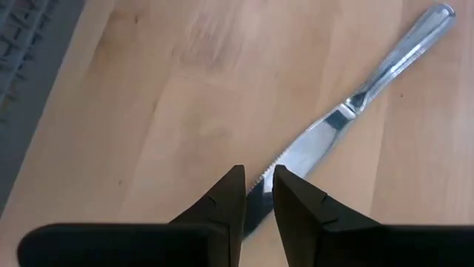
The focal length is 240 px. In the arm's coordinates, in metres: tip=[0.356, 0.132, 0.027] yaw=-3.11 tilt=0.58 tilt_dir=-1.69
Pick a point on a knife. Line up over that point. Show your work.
Knife: pixel (305, 152)
Spot straight below the gripper: (253, 180)
Offset right in the picture ≈ 0.032 m
Offset up in the picture ≈ 0.016 m
Picture right, in the arm's axes = (cos(yaw), sin(yaw)) = (cos(-3.11), sin(-3.11)) = (-1.000, -0.032)
Picture up, in the arm's axes = (-sin(yaw), cos(yaw)) = (0.032, -1.000)
Move = offset right × picture right + offset up × picture up = 0.032 × (-1.000, -0.032) + 0.016 × (0.032, -1.000) = (-0.031, -0.017) m
New position = tip + move = (0.356, 0.132) + (-0.031, -0.017) = (0.325, 0.115) m
Distance to move = √((-0.031)² + (-0.017)²) = 0.035 m
Lined up already (within 0.02 m)? 0.035 ≥ 0.02, so no
